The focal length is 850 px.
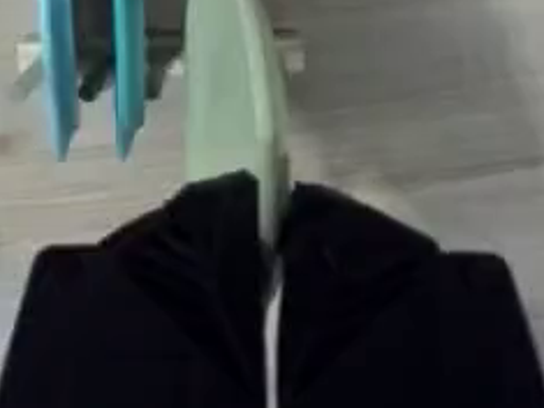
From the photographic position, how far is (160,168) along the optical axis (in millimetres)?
406

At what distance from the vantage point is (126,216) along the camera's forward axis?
416 mm

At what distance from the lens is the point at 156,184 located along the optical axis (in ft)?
1.344

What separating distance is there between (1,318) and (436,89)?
0.807ft

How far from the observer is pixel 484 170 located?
41.4 cm

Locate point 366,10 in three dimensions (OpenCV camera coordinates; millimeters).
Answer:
(43, -88, 379)

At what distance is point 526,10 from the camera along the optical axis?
0.383 m

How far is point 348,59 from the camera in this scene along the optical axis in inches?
15.28

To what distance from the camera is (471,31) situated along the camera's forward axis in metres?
0.386

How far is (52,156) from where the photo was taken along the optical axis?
1.315 ft

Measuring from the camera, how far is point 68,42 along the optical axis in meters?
0.266

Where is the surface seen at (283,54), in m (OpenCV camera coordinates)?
(0.005, -0.067, 0.375)

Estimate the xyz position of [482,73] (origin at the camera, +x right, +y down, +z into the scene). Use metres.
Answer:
(0.098, -0.062, 0.394)
